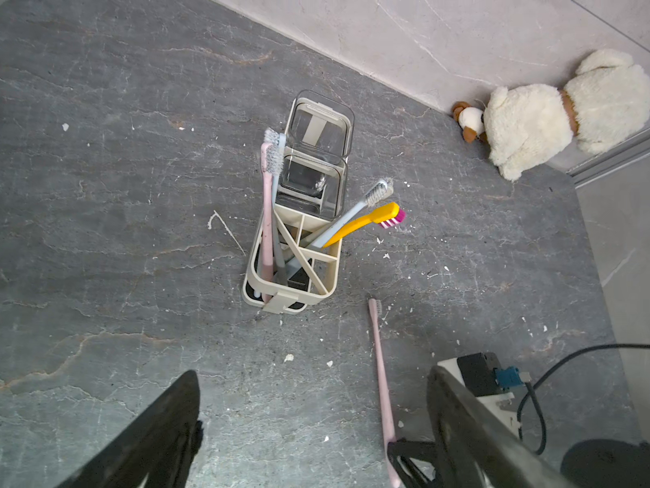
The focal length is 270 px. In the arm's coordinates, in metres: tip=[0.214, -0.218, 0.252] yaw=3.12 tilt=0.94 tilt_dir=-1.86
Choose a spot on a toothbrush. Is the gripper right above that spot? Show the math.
Toothbrush: pixel (375, 306)
Going straight down, the gripper lands at: (238, 373)
Offset right in the image: about 0.177 m
Offset up in the image: about 0.079 m
Image right, in the arm's axes = (cos(yaw), sin(yaw)) = (cos(3.12), sin(3.12)) = (-1.000, 0.022)
Image up, in the arm's axes = (-sin(yaw), cos(yaw)) = (-0.022, -1.000)
Move = offset right * image right + offset up * image up = 0.177 * (-1.000, 0.022) + 0.079 * (-0.022, -1.000) = (-0.179, -0.075) m
Target = tip + move = (0.214, -0.218) + (-0.179, -0.075) = (0.035, -0.293) m
Distance to move = sqrt((-0.179)^2 + (-0.075)^2) = 0.194 m
Lined up (within 0.02 m)? 0.194 >= 0.02, so no
